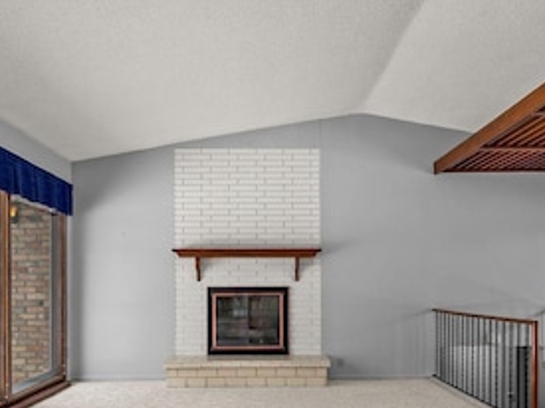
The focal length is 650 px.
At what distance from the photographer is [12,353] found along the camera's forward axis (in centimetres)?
591

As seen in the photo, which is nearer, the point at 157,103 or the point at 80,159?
the point at 157,103

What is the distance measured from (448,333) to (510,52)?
334 cm

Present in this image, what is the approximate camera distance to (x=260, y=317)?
7418 millimetres

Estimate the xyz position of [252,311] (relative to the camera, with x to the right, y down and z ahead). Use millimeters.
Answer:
(-230, 1272, 7419)

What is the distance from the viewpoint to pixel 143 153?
7.68m

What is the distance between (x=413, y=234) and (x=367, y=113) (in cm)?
153

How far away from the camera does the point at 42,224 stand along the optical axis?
6954mm

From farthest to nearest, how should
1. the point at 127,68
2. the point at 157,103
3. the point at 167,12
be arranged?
1. the point at 157,103
2. the point at 127,68
3. the point at 167,12

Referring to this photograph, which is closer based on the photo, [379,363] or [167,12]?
[167,12]

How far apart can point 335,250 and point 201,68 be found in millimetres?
3023

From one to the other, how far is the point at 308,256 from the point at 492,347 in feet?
7.43

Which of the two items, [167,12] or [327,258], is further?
[327,258]

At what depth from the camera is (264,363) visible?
687 cm

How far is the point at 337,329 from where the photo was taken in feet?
24.5

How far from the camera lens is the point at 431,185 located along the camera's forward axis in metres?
7.81

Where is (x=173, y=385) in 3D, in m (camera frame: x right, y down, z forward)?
(-1.07, 1.96, 6.74)

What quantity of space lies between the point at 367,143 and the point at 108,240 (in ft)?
10.7

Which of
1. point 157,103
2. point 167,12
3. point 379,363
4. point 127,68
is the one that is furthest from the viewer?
point 379,363

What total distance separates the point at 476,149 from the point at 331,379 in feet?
9.80

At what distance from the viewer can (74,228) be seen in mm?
7528

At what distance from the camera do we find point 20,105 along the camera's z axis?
5.49 m

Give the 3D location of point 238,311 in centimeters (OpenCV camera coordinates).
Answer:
(-39, 127, 741)
